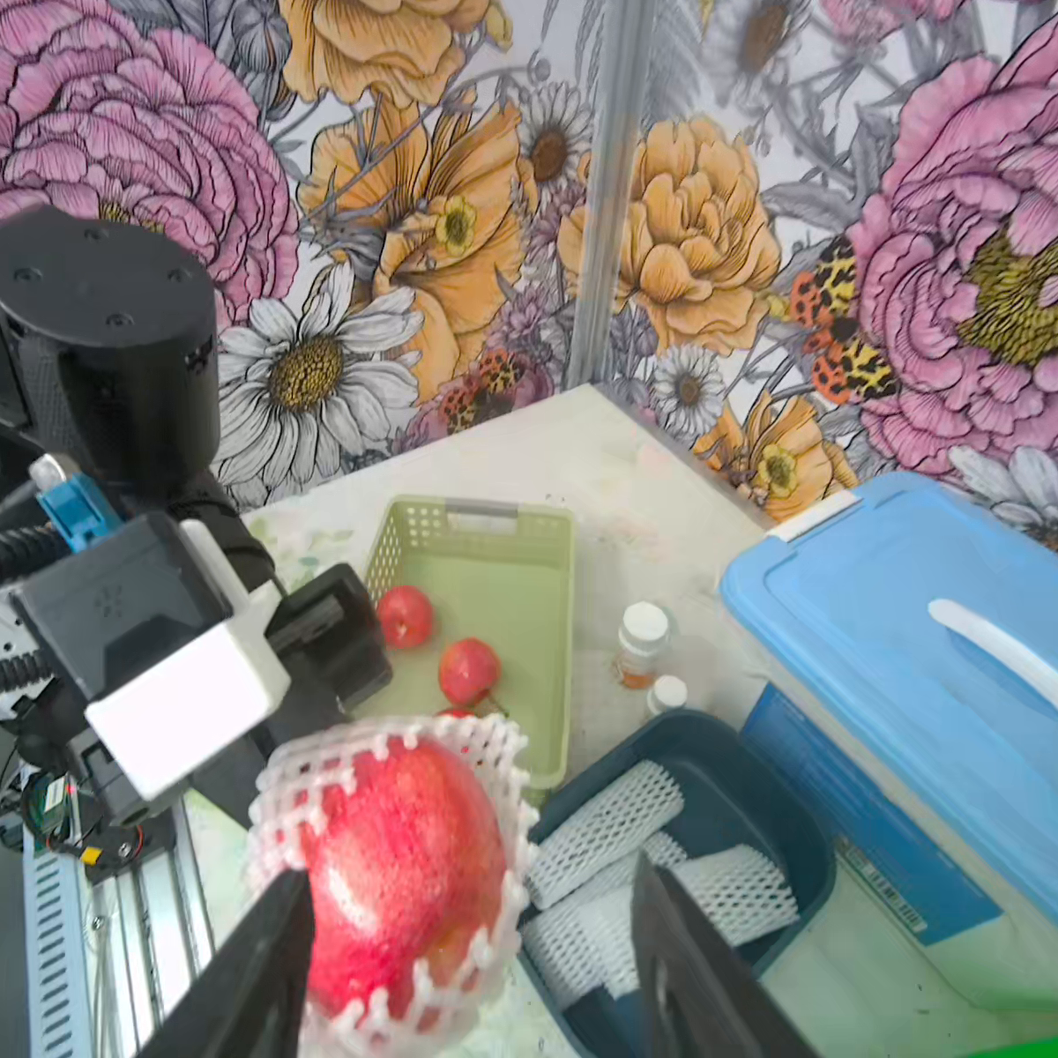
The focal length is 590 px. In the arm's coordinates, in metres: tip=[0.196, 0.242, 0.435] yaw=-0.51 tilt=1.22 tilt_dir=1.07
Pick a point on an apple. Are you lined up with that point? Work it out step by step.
Apple: pixel (404, 870)
Going straight down, the gripper lands at: (480, 967)
Error right in the picture ≈ -0.017 m
Error up in the picture ≈ 0.014 m
Picture right, in the arm's axes = (cos(yaw), sin(yaw)) = (cos(-0.51), sin(-0.51)) = (0.873, -0.488)
Picture up, in the arm's axes = (-sin(yaw), cos(yaw)) = (0.488, 0.873)
Move = error right × picture right + error up × picture up = -0.017 × (0.873, -0.488) + 0.014 × (0.488, 0.873) = (-0.008, 0.021) m
New position = tip + move = (0.196, 0.242) + (-0.008, 0.021) = (0.188, 0.263) m
Length of the move = √((-0.008)² + 0.021²) = 0.022 m
Lined up (within 0.02 m)? 0.022 ≥ 0.02, so no
